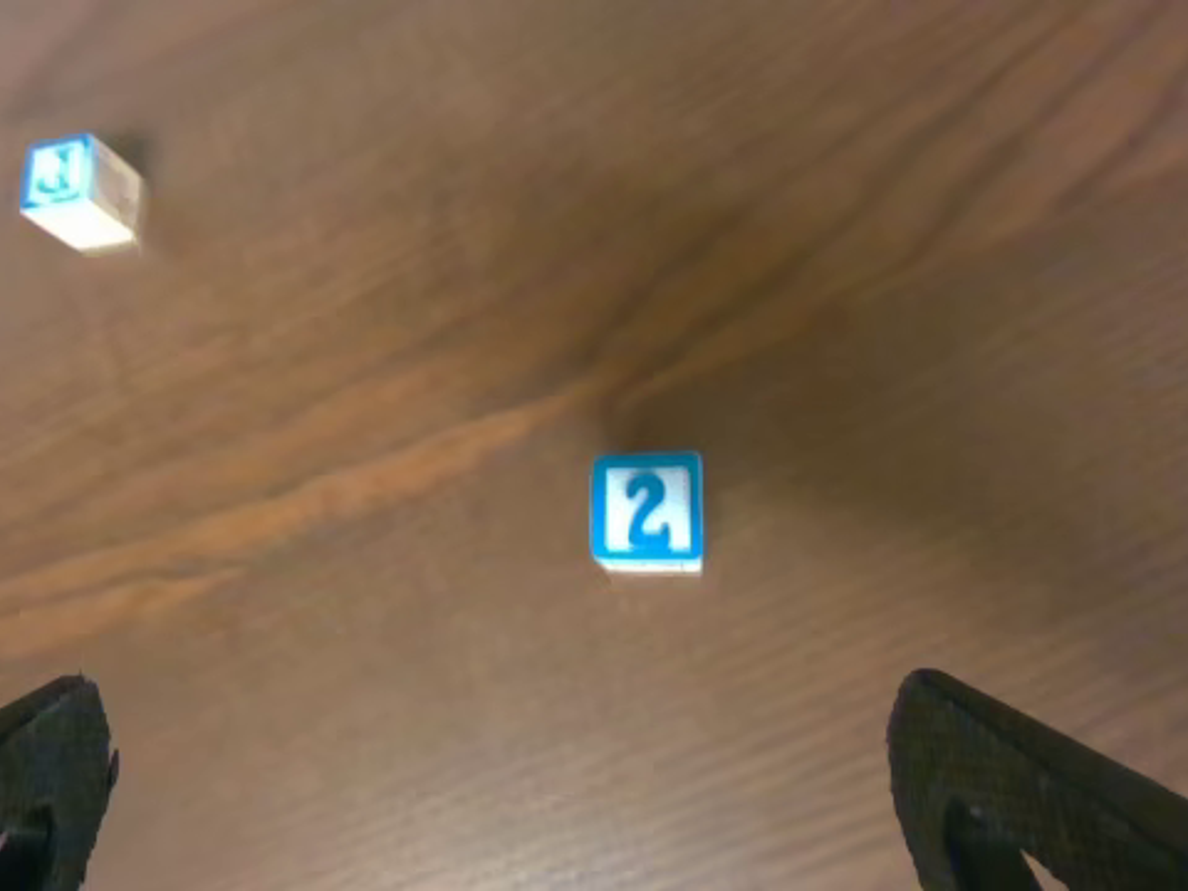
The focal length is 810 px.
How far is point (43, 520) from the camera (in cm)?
30.2
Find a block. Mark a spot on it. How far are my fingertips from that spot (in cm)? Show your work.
Where the fingertips would meet: pixel (486, 737), depth ≈ 9.5 cm
Block: pixel (647, 503), depth ≈ 21.6 cm
Forward = object depth - fingertip depth = 21.6 - 9.5 = 12.1 cm
Right of the fingertips ≈ 4.3 cm
Down from the fingertips ≈ -1.8 cm
Straight-line distance = √(forward² + right² + down²) = √(12.1² + 4.3² + (-1.8)²) = 13.0 cm
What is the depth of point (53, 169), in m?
0.30
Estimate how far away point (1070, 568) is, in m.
0.21
